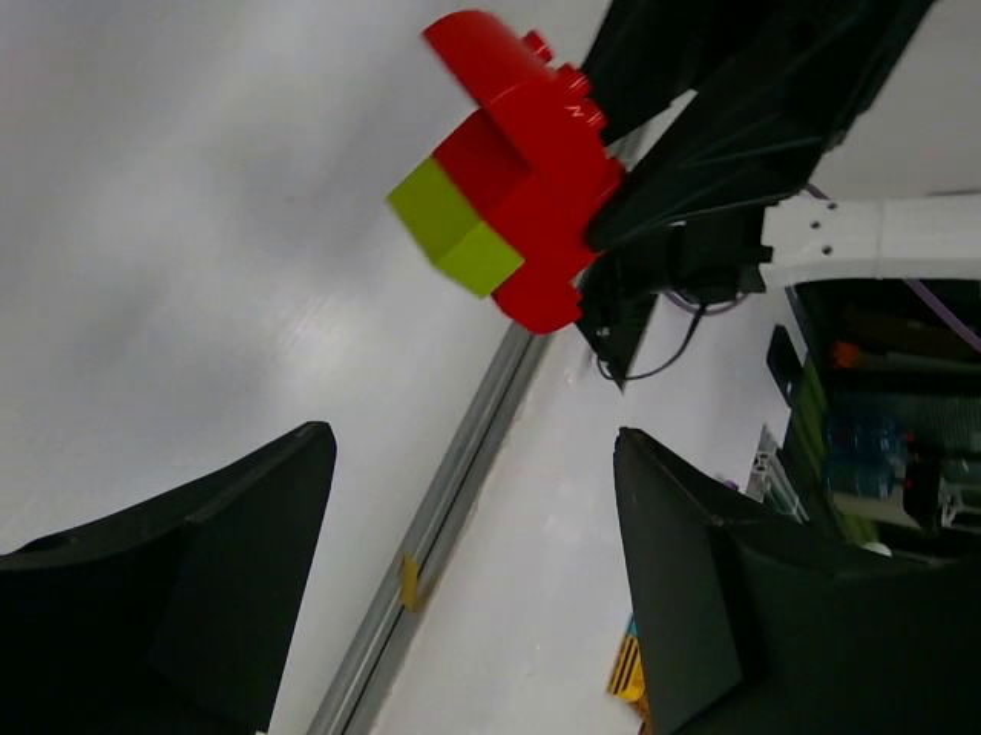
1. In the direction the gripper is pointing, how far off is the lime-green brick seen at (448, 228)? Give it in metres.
0.060m
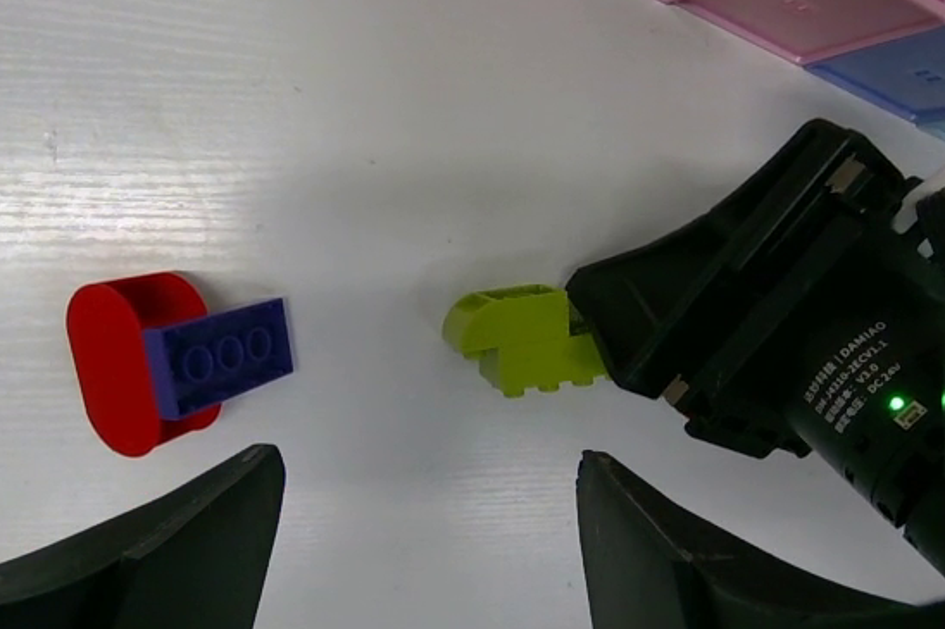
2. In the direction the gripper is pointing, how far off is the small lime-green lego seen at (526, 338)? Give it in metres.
0.110m
